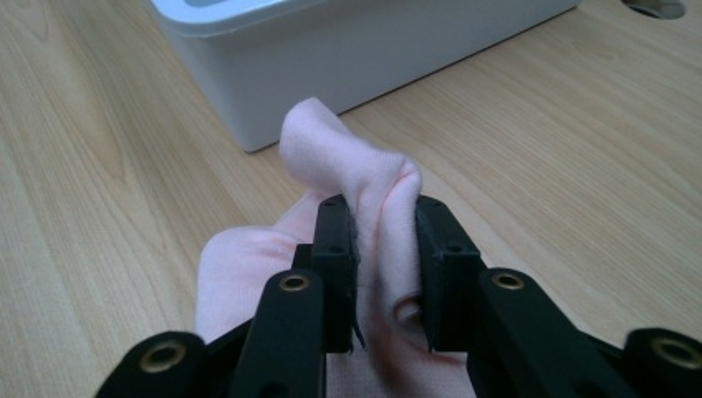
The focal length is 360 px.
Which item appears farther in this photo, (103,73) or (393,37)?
(103,73)

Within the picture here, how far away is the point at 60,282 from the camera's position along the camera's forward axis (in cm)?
15.0

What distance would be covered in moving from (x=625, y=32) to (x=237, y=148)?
28.9cm

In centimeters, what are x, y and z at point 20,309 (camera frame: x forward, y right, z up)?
(14.4, -13.3, -4.4)

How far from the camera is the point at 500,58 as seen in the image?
0.794 ft

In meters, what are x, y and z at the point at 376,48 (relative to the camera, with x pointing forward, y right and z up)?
(0.183, 0.013, 0.076)

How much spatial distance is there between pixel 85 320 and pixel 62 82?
0.519 feet

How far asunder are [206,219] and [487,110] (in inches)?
6.64

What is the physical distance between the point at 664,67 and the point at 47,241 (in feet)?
1.229

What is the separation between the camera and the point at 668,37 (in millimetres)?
262

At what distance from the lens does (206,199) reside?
0.574 ft

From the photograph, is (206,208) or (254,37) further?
(206,208)

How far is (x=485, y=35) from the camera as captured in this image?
0.763 ft

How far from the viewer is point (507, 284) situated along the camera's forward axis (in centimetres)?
6.7

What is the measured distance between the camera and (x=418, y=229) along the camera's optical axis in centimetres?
8.8

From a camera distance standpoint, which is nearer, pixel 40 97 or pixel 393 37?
pixel 393 37

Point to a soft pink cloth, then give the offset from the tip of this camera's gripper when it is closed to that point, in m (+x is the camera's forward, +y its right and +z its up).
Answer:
[356,166], offset (-0.015, -0.007, 0.015)

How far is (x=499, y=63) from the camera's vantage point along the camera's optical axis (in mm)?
239
